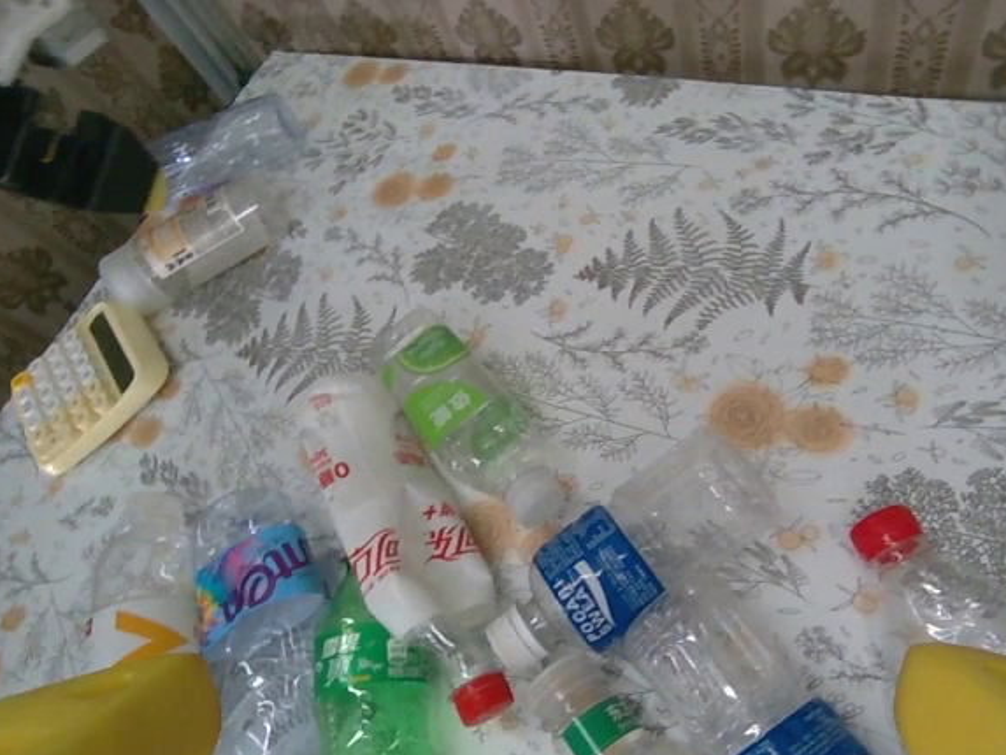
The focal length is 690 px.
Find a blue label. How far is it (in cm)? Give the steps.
Pixel: (597, 575)
Opposite edges: (562, 532), (631, 623)
Span in the image = √((631 − 562)² + (623 − 532)²) = 114 px
Real span ≈ 5.6 cm
Distance from the camera = focal length × real span ÷ span in the image = 690 × 5.6 ÷ 114 = 33.9 cm
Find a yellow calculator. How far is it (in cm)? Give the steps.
Pixel: (106, 367)
Opposite edges: (27, 437), (149, 329)
Span in the image = √((149 − 27)² + (437 − 329)²) = 163 px
Real span ≈ 13.1 cm
Distance from the camera = focal length × real span ÷ span in the image = 690 × 13.1 ÷ 163 = 55.5 cm
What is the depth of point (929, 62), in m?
0.47
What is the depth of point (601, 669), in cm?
34.8
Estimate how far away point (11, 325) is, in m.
0.67
